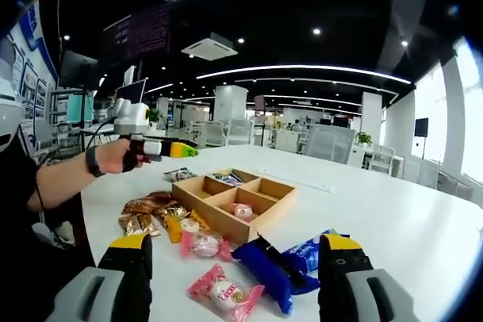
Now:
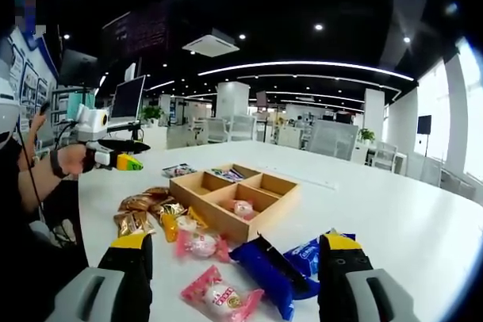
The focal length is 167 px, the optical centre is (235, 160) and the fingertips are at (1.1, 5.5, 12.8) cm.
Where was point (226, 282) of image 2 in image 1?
[229, 279]
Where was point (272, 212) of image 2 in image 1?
[271, 214]
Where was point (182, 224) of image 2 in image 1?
[185, 226]
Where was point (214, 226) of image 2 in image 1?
[216, 228]
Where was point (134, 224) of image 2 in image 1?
[139, 227]
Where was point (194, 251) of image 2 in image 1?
[198, 251]
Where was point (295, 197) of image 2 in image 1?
[293, 200]
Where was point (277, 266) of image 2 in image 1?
[277, 264]
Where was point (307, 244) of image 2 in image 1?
[304, 244]
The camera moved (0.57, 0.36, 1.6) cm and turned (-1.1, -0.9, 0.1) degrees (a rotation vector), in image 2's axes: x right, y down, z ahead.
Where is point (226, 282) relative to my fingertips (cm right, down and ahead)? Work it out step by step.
Match in image 1: (229, 279)
Lens distortion: too large to triangulate
Depth by eye ≈ 15.6 cm
Right of the camera ≈ -1.1 cm
Down from the camera ≈ 14.2 cm
Offset = (right, down, depth) − fingertips = (-1.1, 14.2, 15.6) − (1.1, 5.5, 12.8) = (-2.2, 8.7, 2.8) cm
Is that point where the fingertips would close? no
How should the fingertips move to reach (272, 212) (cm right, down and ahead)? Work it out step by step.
Match in image 1: (271, 214)
Lens distortion: small
Corrected for the turn = (271, 214) rotated by (1.1, 0.9, -0.1) degrees = (274, 211)
Disparity in x = 274 − 272 = 2 px, too small to triangulate
Depth by eye ≈ 26.0 cm
Right of the camera ≈ 6.0 cm
Down from the camera ≈ 8.4 cm
Offset = (right, down, depth) − fingertips = (6.0, 8.4, 26.0) − (1.1, 5.5, 12.8) = (4.9, 2.9, 13.2) cm
Is that point where the fingertips would close? no
